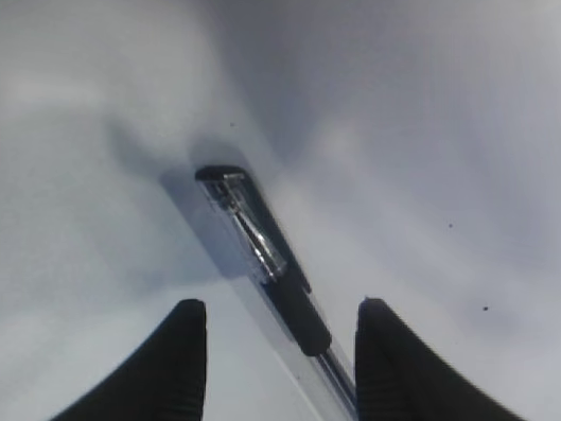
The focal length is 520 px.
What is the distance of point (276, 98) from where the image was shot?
0.14 meters

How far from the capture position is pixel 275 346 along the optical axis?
0.17 metres

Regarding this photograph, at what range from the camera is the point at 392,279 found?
0.556ft

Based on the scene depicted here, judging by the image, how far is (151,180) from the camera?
0.14 metres

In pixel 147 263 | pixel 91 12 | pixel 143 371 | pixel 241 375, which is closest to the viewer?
pixel 143 371

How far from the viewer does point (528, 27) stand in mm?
153

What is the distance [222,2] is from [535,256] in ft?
0.44

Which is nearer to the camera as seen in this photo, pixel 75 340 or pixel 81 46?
pixel 81 46

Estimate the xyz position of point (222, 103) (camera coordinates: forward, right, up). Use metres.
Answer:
(0.137, -0.015, 0.028)

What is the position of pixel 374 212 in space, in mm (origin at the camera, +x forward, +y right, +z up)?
(160, 29, -1)

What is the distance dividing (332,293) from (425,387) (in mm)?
83

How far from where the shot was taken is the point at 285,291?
0.15m

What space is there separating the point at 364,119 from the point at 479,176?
1.77 inches

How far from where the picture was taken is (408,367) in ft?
0.29

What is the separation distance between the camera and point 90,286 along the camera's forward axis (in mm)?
143

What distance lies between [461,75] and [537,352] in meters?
0.11

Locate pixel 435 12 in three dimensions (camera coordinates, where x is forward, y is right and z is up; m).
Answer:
(0.144, 0.043, 0.055)

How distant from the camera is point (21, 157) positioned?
12.8 centimetres

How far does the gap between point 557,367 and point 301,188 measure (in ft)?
0.43

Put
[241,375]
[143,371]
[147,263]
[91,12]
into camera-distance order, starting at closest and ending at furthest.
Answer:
[143,371] → [91,12] → [147,263] → [241,375]

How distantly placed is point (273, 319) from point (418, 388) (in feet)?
0.27

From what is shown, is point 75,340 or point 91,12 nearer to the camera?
point 91,12
